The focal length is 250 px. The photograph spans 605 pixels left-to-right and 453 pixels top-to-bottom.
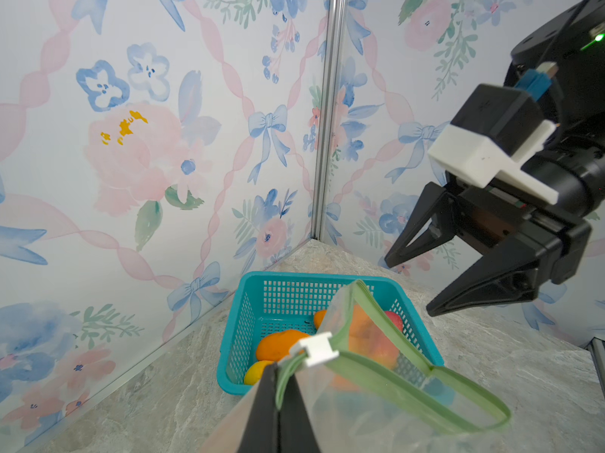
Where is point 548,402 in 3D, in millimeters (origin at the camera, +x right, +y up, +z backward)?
(440, -298, -496)

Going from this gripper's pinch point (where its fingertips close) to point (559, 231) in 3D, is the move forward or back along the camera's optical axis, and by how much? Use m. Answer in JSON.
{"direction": "forward", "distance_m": 0.086}

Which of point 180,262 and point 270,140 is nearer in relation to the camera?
point 180,262

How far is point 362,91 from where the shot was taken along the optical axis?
741 mm

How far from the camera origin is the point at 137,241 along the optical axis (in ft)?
1.42

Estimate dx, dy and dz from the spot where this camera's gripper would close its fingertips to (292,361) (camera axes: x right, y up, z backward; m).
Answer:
(0.005, 0.013, 0.017)

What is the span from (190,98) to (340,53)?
1.599 ft

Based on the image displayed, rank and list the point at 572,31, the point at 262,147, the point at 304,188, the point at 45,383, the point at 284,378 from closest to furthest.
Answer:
1. the point at 284,378
2. the point at 572,31
3. the point at 45,383
4. the point at 262,147
5. the point at 304,188

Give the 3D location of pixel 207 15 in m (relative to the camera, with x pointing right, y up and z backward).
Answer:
(-0.168, 0.345, -0.434)

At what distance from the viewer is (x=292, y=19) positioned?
1.974ft

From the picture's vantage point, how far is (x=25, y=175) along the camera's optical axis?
28.8 cm

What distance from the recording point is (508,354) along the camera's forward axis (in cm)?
58.0

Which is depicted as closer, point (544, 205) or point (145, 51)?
point (544, 205)

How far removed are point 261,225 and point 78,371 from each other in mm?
477

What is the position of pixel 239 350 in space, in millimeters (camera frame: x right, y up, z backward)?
(-116, -212, -451)

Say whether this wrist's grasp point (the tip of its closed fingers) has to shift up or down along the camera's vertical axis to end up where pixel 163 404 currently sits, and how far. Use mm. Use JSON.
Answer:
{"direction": "down", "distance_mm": 240}

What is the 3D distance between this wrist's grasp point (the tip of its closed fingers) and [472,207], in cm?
20.7

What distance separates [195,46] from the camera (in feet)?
1.41

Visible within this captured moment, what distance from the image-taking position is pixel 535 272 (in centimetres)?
18.8

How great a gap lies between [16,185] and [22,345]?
0.720ft

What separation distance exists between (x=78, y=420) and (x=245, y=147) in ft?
1.87

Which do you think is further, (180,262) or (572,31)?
(180,262)

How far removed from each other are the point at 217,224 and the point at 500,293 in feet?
1.68

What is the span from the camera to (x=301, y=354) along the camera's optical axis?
2.76 inches

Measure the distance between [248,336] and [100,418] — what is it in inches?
10.66

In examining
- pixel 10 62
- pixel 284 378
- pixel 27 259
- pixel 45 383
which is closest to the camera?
pixel 284 378

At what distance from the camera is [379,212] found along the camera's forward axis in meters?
0.83
